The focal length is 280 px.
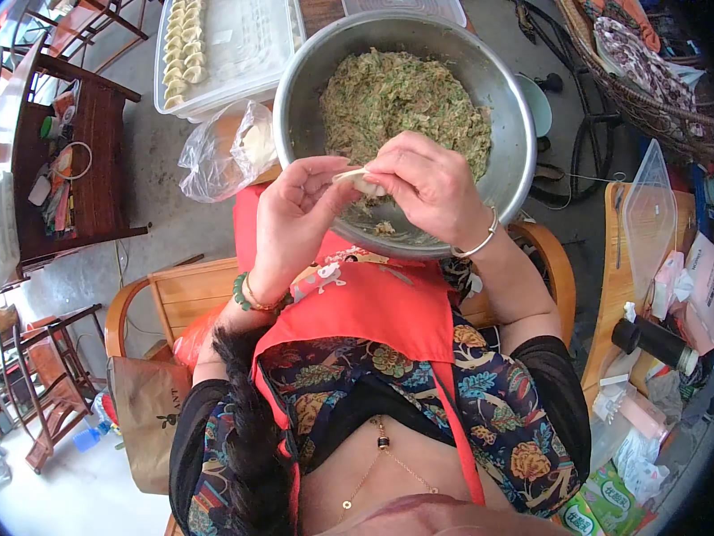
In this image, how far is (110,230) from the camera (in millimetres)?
776

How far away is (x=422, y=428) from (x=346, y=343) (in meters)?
0.107

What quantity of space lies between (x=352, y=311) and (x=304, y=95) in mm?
324

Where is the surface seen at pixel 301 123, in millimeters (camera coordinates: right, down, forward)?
(-79, -218, 367)

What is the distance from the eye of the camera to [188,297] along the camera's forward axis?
2.577ft

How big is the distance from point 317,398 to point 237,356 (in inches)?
3.48

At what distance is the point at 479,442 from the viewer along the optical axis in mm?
159

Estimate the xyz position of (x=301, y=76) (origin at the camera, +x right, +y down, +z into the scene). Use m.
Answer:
(-0.073, -0.272, 0.315)

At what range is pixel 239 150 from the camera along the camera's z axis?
0.362m

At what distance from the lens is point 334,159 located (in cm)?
23.6

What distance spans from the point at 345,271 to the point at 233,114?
368mm

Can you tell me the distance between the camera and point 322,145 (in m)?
0.434

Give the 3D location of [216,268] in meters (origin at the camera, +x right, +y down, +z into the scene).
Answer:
(-0.343, 0.001, 0.611)

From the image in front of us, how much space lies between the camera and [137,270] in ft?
3.277

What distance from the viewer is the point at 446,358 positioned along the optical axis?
8.80 inches

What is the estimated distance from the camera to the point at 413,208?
9.13 inches

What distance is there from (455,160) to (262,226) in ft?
0.557

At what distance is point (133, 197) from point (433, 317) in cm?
129.2
